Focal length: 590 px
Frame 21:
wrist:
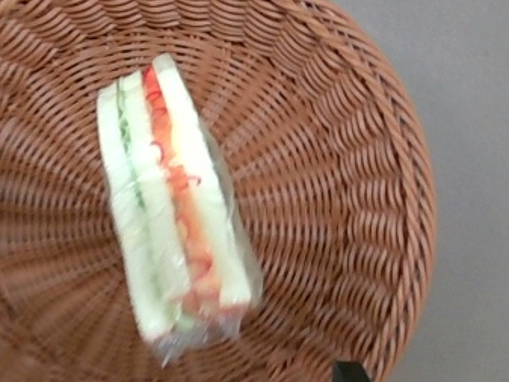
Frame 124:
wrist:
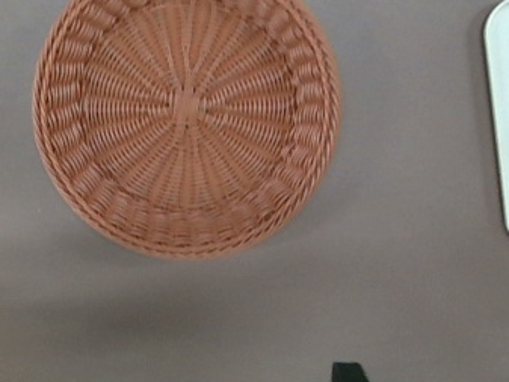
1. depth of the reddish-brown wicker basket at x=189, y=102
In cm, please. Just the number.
59.4
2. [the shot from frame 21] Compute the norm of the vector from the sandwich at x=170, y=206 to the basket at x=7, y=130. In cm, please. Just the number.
13.9
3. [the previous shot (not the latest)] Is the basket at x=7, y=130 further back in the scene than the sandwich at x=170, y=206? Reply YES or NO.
YES.
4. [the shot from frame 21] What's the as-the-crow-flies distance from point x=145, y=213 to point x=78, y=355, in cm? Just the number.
14.4
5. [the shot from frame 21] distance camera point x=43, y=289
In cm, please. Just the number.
34.1
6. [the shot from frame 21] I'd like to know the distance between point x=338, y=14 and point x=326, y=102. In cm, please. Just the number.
5.4
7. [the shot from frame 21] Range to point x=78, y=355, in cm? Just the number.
34.9
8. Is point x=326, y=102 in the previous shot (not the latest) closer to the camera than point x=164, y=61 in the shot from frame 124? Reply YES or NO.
YES.
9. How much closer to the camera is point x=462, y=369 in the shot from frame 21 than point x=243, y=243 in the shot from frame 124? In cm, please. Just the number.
20.6
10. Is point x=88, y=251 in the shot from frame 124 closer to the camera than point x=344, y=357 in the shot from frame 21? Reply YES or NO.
NO.
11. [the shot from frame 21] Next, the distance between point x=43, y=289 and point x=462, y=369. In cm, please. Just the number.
26.6
